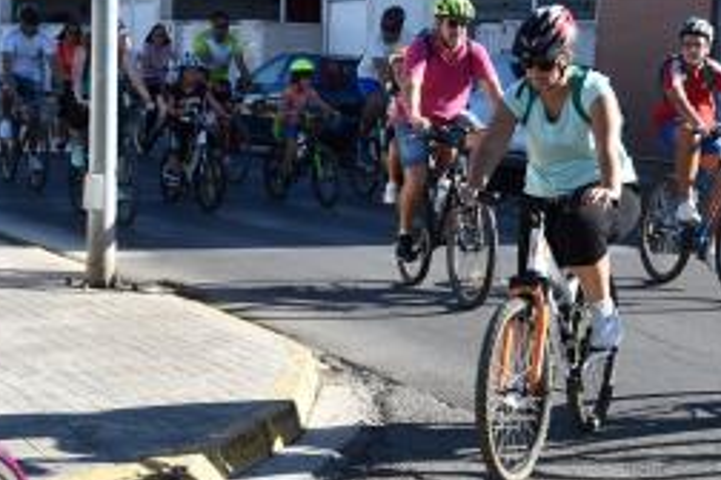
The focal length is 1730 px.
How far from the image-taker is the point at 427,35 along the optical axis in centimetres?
1157

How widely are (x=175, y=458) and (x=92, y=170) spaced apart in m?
4.87

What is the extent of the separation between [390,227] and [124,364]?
8.20 metres

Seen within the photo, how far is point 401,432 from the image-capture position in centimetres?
782

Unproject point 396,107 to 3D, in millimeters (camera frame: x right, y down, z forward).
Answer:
(247, -907, 11907)

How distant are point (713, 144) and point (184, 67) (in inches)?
292

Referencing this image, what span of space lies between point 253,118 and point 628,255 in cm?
1214

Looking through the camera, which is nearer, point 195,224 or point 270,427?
point 270,427

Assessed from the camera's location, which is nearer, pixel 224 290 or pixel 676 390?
pixel 676 390

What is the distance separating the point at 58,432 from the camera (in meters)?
7.23

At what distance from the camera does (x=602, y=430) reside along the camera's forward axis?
25.7 feet

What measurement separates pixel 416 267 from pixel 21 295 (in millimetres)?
3096

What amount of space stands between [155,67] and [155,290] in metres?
8.28

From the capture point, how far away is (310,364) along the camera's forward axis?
8978 mm

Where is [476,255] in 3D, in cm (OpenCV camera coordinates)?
(77, 10, 1149)

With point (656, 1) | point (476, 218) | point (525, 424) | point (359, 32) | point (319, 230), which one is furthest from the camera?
point (359, 32)

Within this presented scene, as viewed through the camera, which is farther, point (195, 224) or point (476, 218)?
point (195, 224)

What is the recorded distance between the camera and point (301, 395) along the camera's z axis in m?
8.20

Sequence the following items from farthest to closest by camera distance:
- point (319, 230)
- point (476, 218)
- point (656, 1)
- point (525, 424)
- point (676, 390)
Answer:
point (656, 1)
point (319, 230)
point (476, 218)
point (676, 390)
point (525, 424)

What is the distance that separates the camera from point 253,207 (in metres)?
18.8

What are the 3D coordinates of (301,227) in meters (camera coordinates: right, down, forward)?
(-0.56, -0.12, 16.70)

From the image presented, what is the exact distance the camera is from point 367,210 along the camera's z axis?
1878cm

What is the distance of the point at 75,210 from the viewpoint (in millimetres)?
17620
